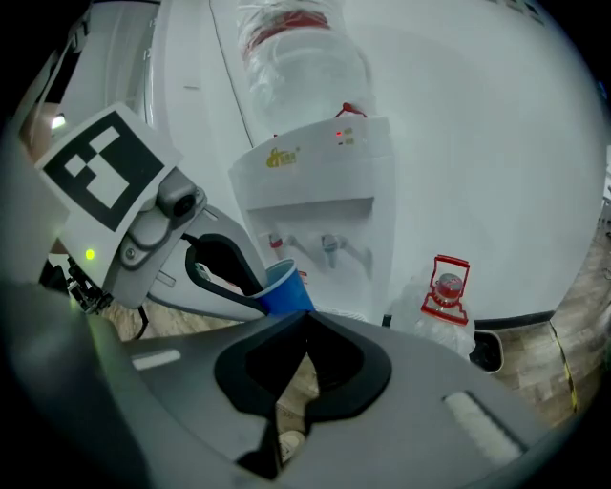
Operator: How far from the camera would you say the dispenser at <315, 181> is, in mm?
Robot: 191 millimetres
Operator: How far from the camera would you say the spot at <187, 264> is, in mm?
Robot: 90 millimetres
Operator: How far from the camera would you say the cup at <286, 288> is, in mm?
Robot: 135 millimetres
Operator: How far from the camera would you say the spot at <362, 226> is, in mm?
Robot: 221 millimetres
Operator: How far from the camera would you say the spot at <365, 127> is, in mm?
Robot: 132 millimetres
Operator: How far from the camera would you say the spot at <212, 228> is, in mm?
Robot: 111 millimetres
